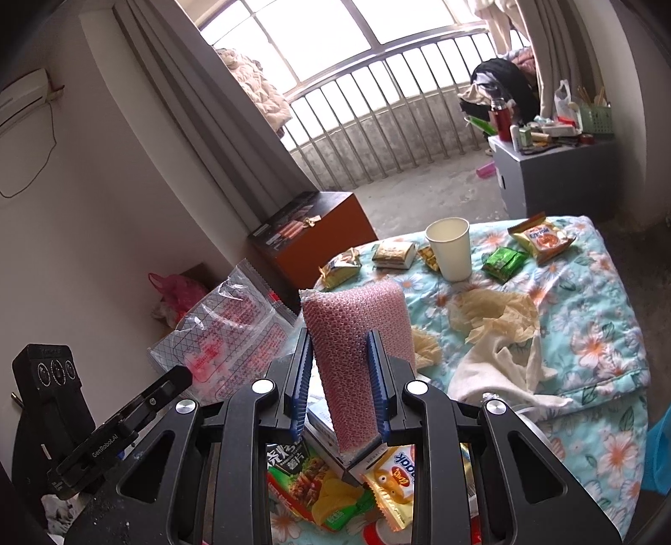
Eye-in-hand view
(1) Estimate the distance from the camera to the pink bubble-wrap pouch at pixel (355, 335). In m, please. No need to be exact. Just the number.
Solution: 0.1
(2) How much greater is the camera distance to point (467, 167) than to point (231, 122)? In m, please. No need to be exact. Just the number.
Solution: 0.5
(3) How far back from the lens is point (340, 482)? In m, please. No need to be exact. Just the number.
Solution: 0.2
